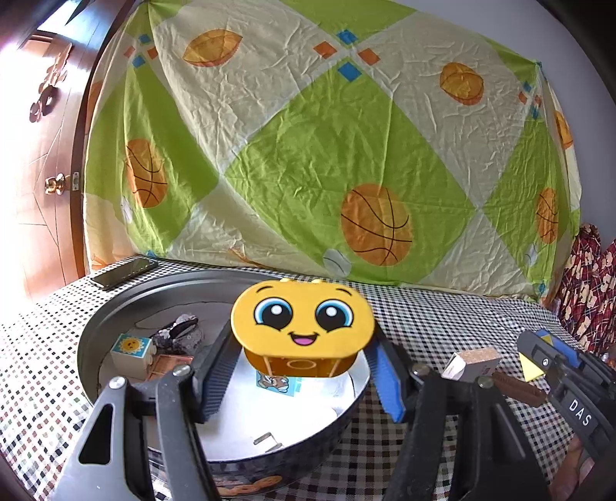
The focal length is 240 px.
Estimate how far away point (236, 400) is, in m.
0.179
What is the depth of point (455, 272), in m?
0.456
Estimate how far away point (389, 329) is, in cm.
33.2
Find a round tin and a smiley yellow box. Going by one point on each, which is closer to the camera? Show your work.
Round tin: at (115, 308), depth ≈ 19.6 cm
Smiley yellow box: at (302, 323), depth ≈ 9.5 cm
Comparison: 9.5 < 19.6
Answer: smiley yellow box
